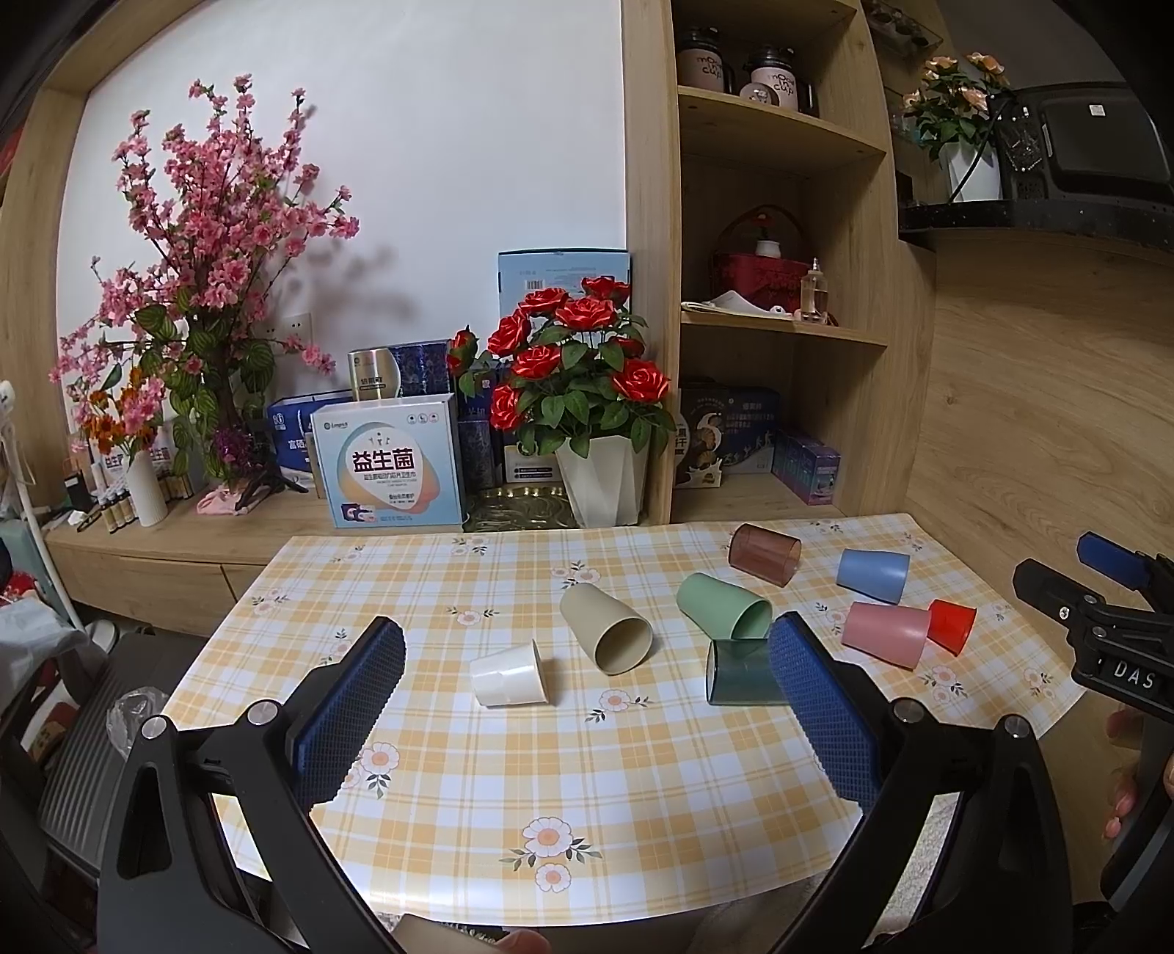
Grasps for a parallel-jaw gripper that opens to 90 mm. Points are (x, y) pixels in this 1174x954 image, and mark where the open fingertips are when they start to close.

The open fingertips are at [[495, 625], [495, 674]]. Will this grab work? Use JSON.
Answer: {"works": false, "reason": "finger_hits_object"}

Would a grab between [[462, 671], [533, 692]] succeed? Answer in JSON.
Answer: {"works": false, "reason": "finger_hits_object"}

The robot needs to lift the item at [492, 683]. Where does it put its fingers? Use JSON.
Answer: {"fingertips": [[461, 680], [552, 677]]}

